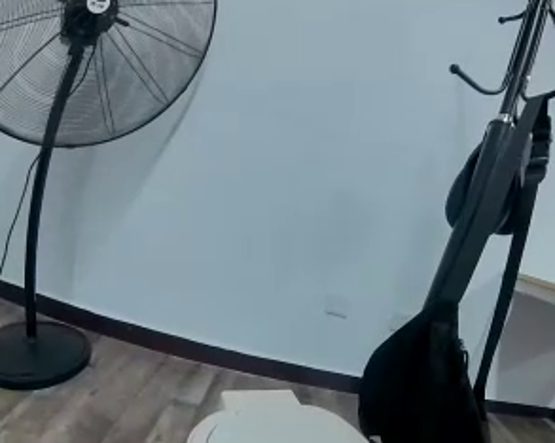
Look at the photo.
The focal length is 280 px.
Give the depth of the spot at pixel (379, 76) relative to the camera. Approx. 109.9 cm.
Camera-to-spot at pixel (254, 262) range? Approx. 112.3 cm.
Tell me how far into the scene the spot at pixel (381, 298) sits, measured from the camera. Approx. 107.9 cm.
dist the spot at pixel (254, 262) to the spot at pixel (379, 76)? Approx. 85.6 cm.
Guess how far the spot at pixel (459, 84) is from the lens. Approx. 107.2 cm.
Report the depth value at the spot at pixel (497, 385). Approx. 101.3 cm.
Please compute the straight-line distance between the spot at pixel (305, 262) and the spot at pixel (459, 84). Approx. 98.3 cm.
